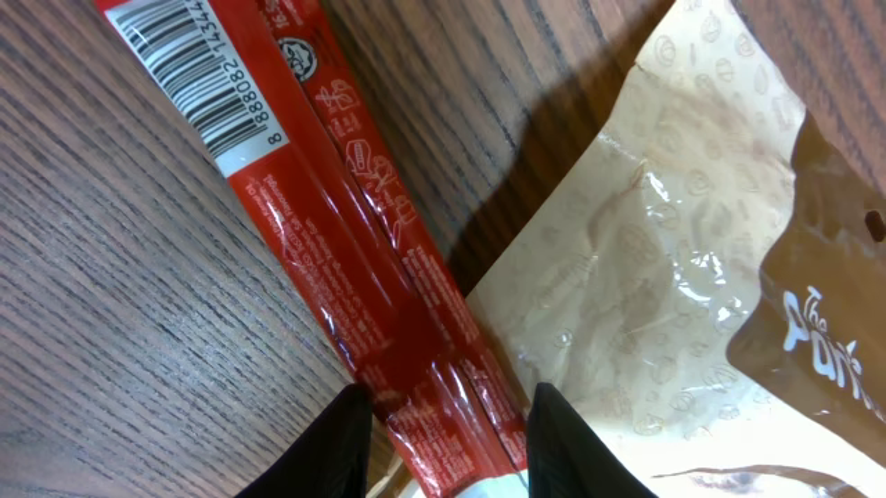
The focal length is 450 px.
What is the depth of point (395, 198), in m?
0.084
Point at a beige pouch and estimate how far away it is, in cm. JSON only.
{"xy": [721, 392], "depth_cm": 9.0}
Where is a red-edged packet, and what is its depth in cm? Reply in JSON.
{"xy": [201, 43], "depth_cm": 7.1}
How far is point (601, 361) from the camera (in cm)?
9.2
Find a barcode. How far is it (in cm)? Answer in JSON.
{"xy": [173, 33], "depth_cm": 7.0}
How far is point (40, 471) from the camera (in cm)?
11.1
